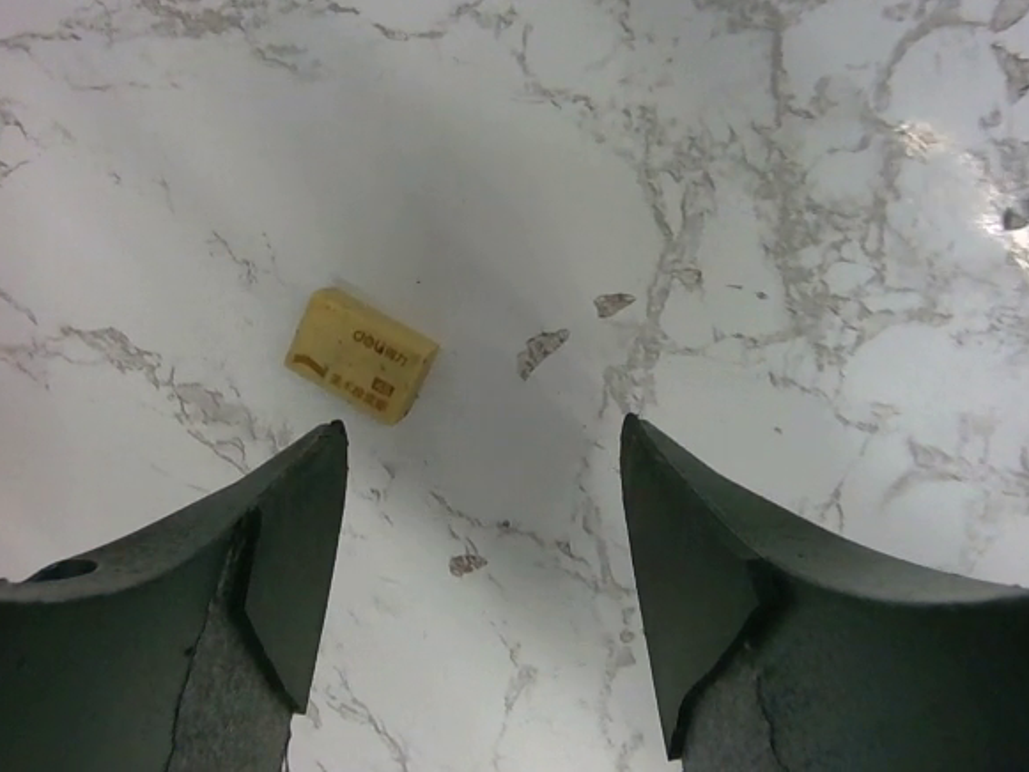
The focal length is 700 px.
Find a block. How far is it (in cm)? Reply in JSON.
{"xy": [351, 347], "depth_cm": 16.8}
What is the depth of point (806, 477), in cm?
16.0
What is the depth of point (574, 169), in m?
0.160
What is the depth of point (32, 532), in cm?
22.1
